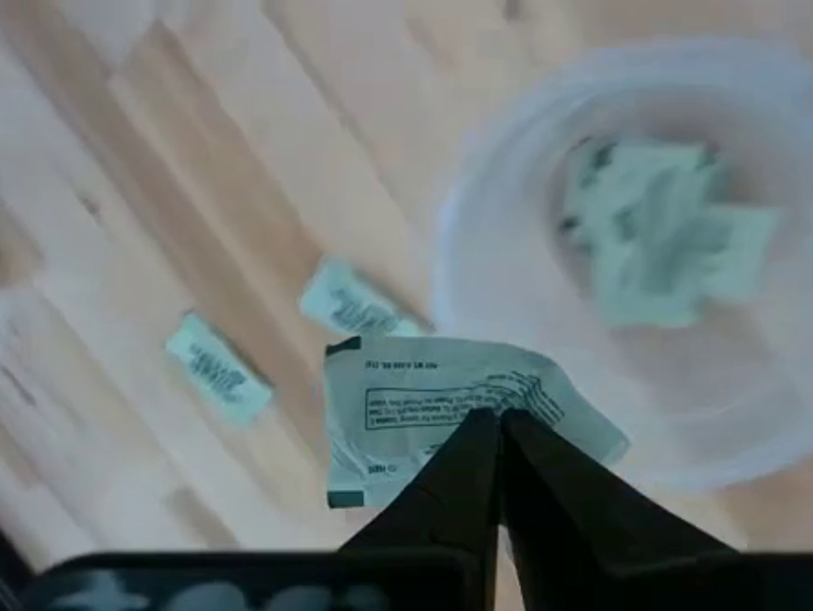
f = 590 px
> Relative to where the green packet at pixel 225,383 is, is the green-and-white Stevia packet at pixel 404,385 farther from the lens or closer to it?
Closer
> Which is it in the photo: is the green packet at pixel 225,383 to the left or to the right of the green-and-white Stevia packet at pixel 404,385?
Left
